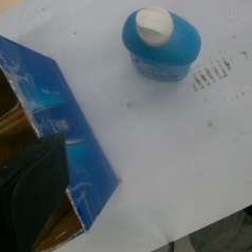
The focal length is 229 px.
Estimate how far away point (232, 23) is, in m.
0.380
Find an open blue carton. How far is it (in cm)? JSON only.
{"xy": [45, 120], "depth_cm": 26.9}
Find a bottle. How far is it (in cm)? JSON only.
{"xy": [162, 44], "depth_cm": 21.6}
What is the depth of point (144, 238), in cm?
42.1
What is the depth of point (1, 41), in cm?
26.0
